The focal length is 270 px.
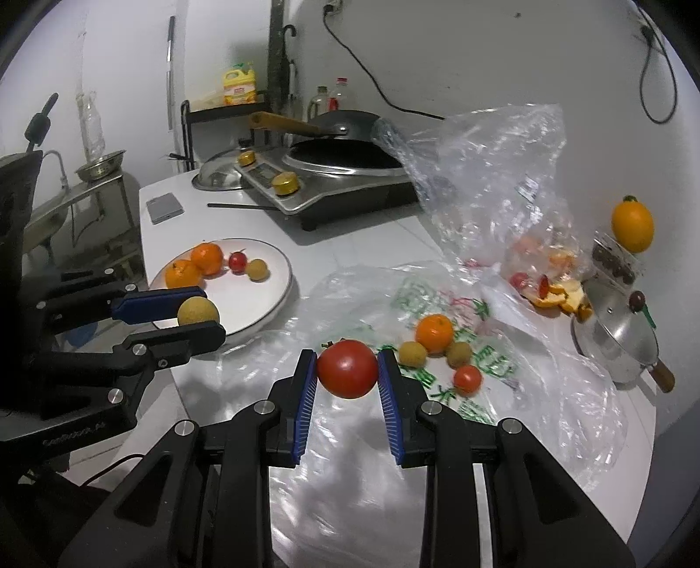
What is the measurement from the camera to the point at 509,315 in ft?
0.755

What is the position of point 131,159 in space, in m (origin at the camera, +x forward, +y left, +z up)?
(1.044, 1.223, 0.720)

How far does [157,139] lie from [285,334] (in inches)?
60.77

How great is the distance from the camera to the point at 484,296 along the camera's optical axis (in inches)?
10.06

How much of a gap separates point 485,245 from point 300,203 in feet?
0.844

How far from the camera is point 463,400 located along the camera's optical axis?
0.217 m

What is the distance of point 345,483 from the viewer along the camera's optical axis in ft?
0.526

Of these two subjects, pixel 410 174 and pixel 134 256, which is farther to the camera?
pixel 134 256

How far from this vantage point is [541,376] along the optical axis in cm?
18.9

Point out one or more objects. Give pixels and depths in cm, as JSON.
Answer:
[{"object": "red tomato", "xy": [347, 374], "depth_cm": 11.0}, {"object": "plastic bag", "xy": [437, 306], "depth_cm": 29.2}]

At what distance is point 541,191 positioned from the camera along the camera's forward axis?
0.919 feet

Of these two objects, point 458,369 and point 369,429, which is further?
point 458,369

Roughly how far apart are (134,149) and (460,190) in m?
1.644

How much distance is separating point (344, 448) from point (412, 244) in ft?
1.073

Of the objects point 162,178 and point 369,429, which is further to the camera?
point 162,178

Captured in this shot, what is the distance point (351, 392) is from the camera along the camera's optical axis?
111mm

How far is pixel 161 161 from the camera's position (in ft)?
3.790

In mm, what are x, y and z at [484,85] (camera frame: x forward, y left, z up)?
(443, -330, 474)
